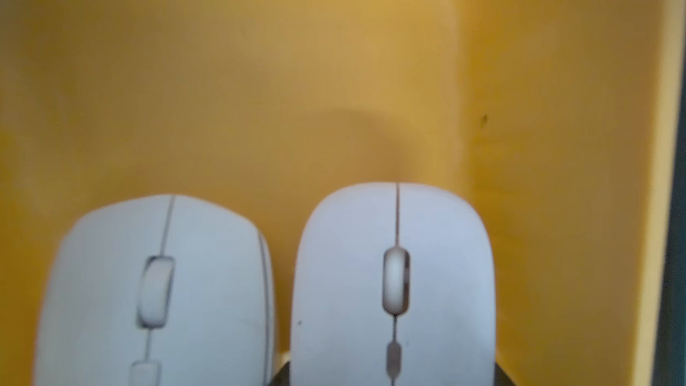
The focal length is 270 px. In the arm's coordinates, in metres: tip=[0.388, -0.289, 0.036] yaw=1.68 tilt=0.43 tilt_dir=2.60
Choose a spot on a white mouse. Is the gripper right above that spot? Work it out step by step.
White mouse: pixel (394, 312)
Spot straight below the gripper: (380, 365)
Offset right in the picture ≈ -0.002 m
Offset up in the picture ≈ 0.029 m
Picture right, in the arm's axes = (cos(yaw), sin(yaw)) = (cos(1.68), sin(1.68)) = (-0.109, 0.994)
Picture up, in the arm's axes = (-sin(yaw), cos(yaw)) = (-0.994, -0.109)
Move = offset right × picture right + offset up × picture up = -0.002 × (-0.109, 0.994) + 0.029 × (-0.994, -0.109) = (-0.029, -0.005) m
Target = tip + move = (0.388, -0.289) + (-0.029, -0.005) = (0.359, -0.294) m
Length of the move = √((-0.029)² + (-0.005)²) = 0.029 m
Lined up (within 0.02 m)? 0.029 ≥ 0.02, so no
